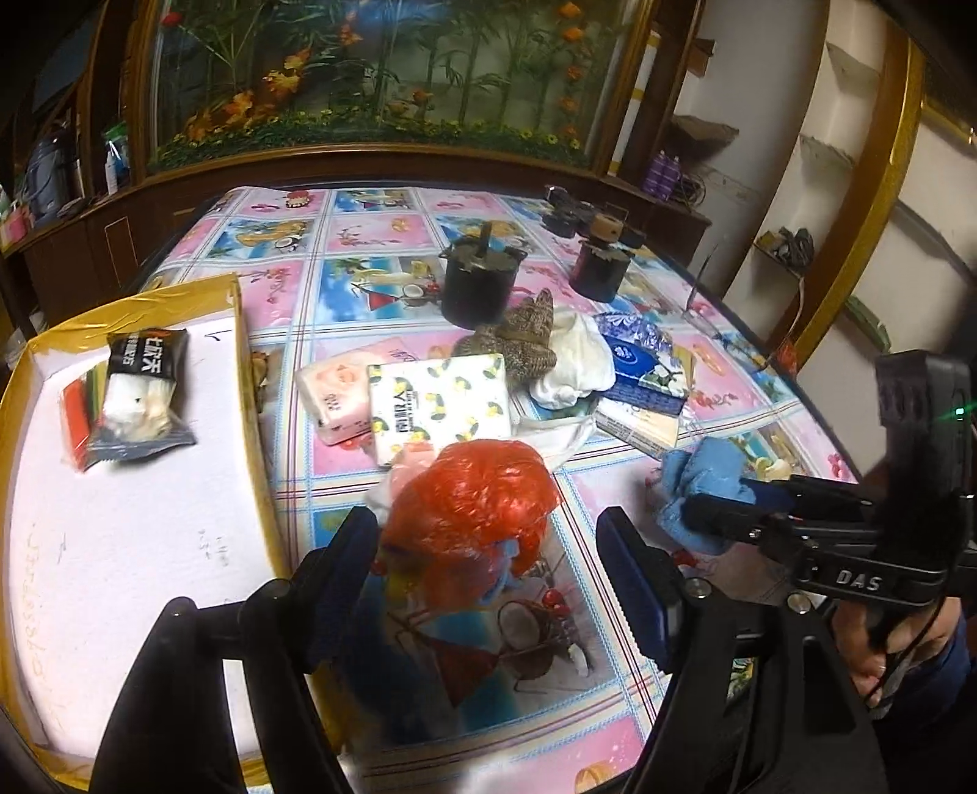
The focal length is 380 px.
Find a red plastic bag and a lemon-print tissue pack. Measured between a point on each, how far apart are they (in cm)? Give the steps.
Red plastic bag: pixel (486, 491), depth ≈ 13.1 cm
Lemon-print tissue pack: pixel (439, 400), depth ≈ 19.3 cm
Gap across the image ≈ 4.2 cm
Depth gap = 19.3 - 13.1 = 6.2 cm
Distance = sqrt(gap across the image^2 + depth gap^2) = sqrt(4.2^2 + 6.2^2) = 7.5 cm
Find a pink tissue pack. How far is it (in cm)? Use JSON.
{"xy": [334, 389], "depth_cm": 20.6}
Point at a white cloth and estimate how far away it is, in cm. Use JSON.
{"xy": [585, 362], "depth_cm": 24.4}
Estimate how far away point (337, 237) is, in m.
0.403
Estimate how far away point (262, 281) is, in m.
0.312
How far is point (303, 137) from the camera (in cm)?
92.5
